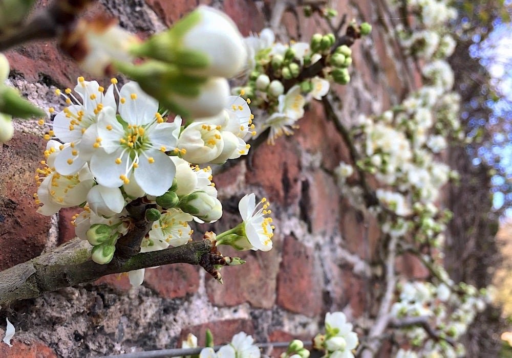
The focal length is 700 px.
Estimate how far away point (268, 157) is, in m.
0.43
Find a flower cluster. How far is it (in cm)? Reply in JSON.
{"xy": [289, 72], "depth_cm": 39.8}
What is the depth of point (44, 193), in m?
0.27
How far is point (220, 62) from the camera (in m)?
0.21
